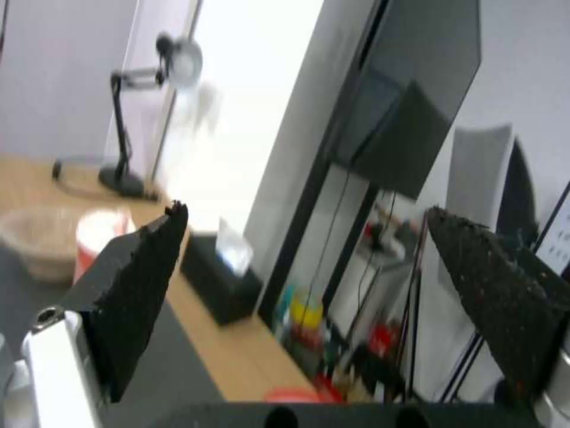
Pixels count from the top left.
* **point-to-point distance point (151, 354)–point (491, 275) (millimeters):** 618
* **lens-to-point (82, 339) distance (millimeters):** 66
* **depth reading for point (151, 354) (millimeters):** 570
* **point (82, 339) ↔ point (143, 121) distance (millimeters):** 1319
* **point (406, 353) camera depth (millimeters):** 2426
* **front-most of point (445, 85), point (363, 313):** point (445, 85)
